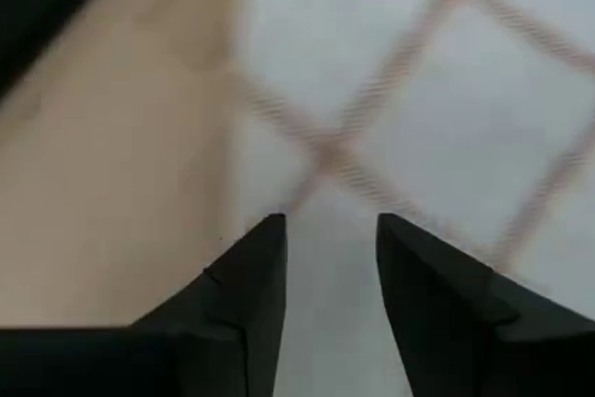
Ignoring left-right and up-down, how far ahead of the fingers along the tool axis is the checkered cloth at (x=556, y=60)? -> 4.2 centimeters.
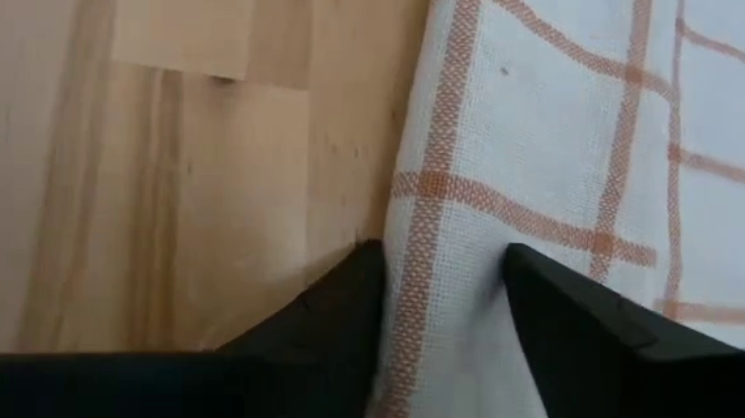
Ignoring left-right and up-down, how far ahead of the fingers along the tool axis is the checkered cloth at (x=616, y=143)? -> 3.4 centimeters.
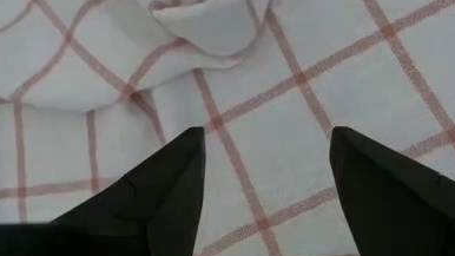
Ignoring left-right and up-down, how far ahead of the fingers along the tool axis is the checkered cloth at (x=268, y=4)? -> 12.6 centimeters.
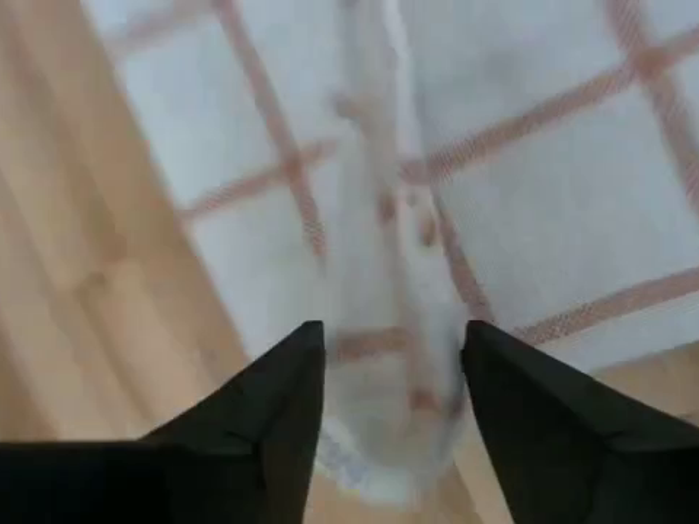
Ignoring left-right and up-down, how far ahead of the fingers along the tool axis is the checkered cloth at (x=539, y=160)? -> 4.0 centimeters.
